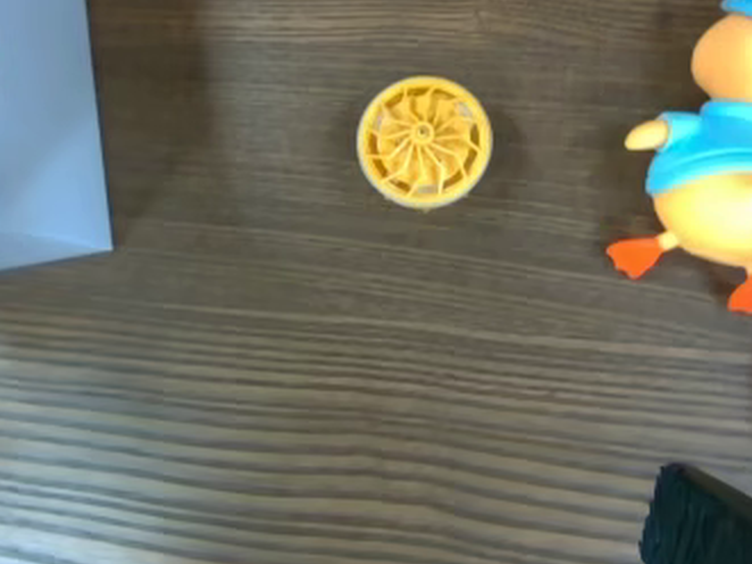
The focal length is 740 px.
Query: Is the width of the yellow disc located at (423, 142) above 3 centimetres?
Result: yes
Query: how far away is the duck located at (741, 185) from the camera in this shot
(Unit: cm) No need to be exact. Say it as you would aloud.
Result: twenty-four centimetres
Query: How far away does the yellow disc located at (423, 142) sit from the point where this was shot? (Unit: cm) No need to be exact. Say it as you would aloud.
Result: twenty-eight centimetres
